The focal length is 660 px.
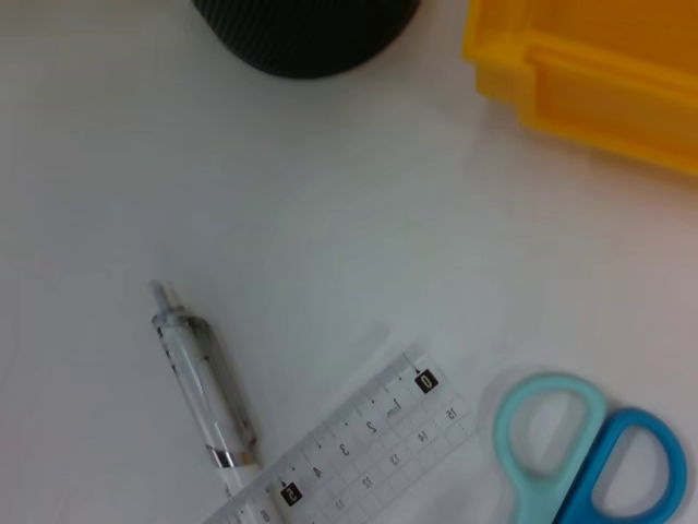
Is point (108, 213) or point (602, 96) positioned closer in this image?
point (602, 96)

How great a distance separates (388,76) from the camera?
0.21 metres

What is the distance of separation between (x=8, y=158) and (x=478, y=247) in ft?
0.54

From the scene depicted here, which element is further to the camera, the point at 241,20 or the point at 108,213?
the point at 108,213

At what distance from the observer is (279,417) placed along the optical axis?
201mm

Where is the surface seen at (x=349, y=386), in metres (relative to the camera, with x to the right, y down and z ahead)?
(-0.002, 0.037, 0.198)

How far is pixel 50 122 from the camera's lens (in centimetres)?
23.3

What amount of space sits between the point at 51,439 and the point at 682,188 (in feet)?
0.68

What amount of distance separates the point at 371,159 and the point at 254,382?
0.08 metres

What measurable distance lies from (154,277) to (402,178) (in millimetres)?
87

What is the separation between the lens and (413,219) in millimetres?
205

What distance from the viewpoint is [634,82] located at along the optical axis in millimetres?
143

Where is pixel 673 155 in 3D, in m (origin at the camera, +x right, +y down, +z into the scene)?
(0.080, -0.027, 0.169)

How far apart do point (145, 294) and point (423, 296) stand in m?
0.09

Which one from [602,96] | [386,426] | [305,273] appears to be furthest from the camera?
[305,273]

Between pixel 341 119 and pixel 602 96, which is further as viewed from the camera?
pixel 341 119

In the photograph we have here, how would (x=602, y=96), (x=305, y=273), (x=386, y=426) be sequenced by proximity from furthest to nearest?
(x=305, y=273)
(x=386, y=426)
(x=602, y=96)

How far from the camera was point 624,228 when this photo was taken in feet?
0.64

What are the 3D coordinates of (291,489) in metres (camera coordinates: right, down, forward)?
(-0.018, 0.063, 0.186)

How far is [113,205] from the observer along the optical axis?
8.78 inches

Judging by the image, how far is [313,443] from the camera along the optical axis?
18.6 centimetres

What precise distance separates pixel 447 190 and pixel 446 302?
3.5cm

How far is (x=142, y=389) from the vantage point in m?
0.21
